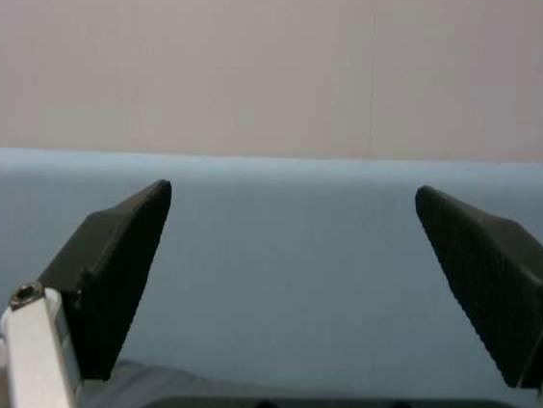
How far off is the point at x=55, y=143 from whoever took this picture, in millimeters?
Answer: 499 mm
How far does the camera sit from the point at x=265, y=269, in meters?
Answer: 0.36 m
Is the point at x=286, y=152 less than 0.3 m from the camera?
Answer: no
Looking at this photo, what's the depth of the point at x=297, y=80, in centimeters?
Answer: 45 cm
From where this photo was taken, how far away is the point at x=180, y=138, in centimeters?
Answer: 48 cm
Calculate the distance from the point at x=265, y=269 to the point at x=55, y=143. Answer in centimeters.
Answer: 40 cm
